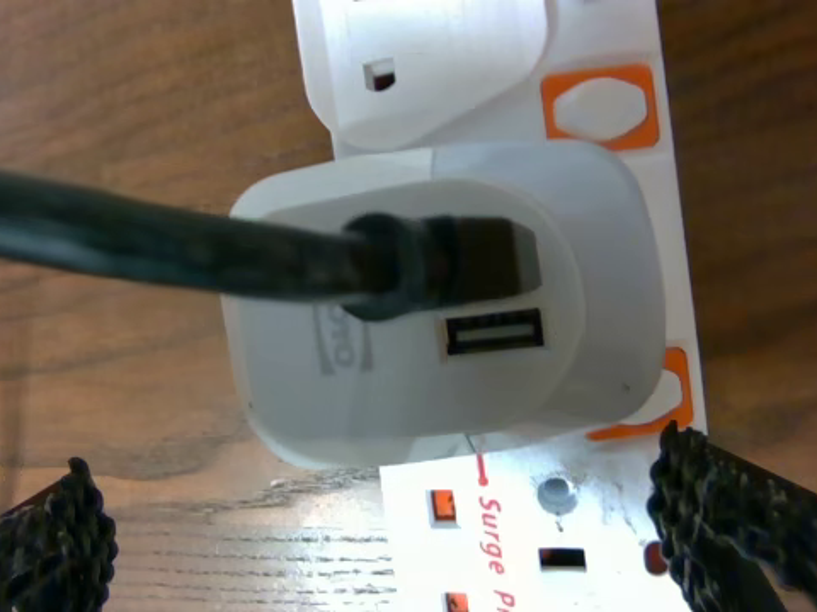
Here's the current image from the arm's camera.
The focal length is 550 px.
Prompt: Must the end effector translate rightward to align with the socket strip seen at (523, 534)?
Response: yes

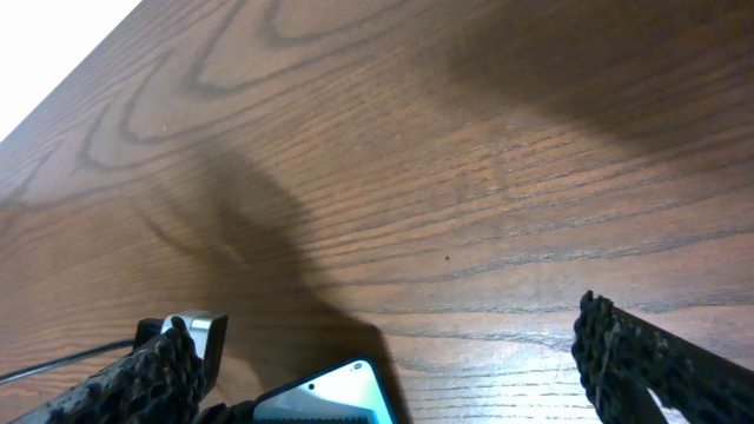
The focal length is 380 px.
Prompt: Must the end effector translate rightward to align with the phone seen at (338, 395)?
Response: no

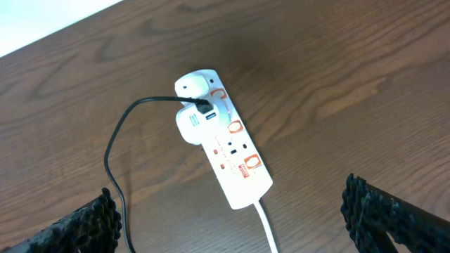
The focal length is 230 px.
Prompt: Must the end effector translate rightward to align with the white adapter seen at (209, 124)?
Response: no

